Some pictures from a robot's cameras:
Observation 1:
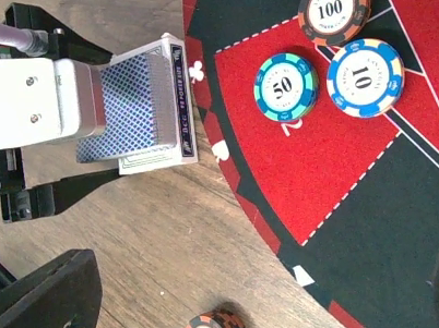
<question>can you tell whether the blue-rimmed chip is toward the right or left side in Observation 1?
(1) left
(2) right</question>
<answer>(2)</answer>
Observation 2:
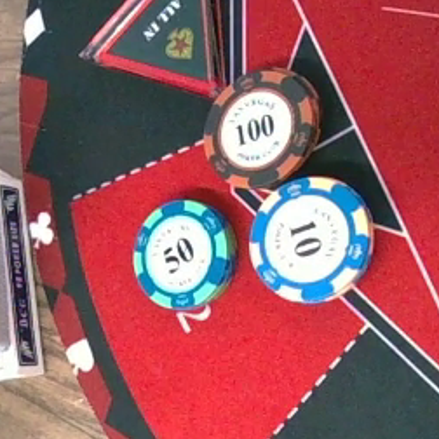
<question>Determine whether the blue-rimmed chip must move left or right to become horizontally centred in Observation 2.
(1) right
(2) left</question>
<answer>(2)</answer>
